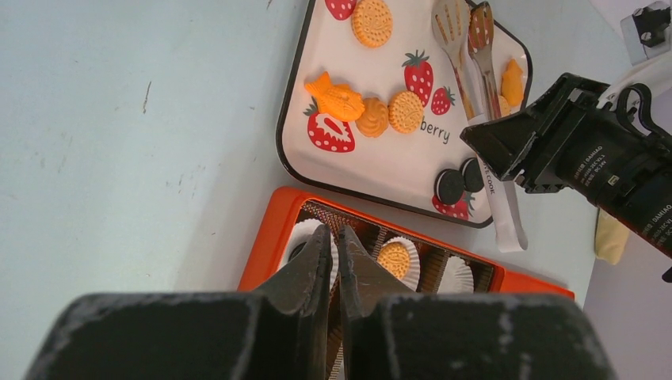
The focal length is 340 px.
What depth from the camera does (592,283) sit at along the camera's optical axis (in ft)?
2.485

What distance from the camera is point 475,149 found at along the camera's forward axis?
34.4 centimetres

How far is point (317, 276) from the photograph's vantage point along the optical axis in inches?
3.45

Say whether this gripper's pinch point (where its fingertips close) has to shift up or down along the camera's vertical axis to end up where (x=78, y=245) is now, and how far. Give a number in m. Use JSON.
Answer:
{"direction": "down", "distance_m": 0.022}

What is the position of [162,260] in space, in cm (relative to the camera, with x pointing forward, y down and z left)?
(28.4, 5.7, 14.7)

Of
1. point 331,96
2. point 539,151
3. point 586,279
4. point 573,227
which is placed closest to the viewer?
point 539,151

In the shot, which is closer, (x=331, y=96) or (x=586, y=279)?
(x=331, y=96)

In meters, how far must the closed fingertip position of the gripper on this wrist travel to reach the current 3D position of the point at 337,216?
0.207

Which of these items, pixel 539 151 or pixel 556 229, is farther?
pixel 556 229

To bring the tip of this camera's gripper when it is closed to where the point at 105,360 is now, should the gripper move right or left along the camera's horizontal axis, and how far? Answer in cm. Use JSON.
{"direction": "left", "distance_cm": 1.9}

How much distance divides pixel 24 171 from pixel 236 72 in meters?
0.168

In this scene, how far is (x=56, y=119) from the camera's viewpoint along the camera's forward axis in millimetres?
237

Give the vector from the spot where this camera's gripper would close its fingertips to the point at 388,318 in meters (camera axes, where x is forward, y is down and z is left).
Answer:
(-0.118, -0.006, -0.006)

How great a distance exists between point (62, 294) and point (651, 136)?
43.8 cm

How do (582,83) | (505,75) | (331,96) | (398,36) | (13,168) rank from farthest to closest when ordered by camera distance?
(505,75) → (398,36) → (331,96) → (582,83) → (13,168)

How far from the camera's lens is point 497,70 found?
1.535 ft

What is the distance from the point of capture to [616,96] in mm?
246

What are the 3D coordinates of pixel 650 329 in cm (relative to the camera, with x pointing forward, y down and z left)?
(66.5, 27.2, -61.5)

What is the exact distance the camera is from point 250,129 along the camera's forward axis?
12.08 inches

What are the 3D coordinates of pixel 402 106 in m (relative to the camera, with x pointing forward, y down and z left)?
(0.376, -0.094, -0.071)

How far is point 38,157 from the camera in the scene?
0.234 meters

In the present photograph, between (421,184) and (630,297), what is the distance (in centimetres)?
61.8

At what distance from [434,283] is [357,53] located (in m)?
0.272

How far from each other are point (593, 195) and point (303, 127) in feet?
0.812

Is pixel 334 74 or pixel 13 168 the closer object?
pixel 13 168

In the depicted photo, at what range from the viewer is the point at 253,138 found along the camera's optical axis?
1.016 ft

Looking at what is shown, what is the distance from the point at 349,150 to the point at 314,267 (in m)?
0.274
